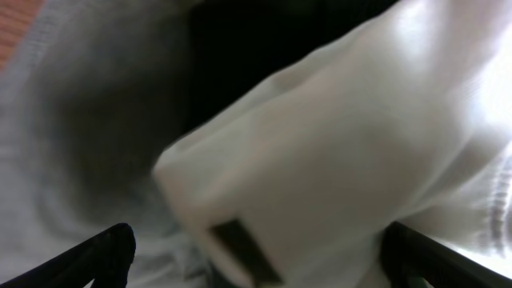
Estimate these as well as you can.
Along the hand's up/down axis, how far is the white cloth located at column 363, row 138 from the gripper's pointing line? I need it in centimetres. Reply in plain English.

Seen from the wrist camera, the white cloth located at column 363, row 138 sits off the gripper axis vertically, at 3.6 centimetres up.

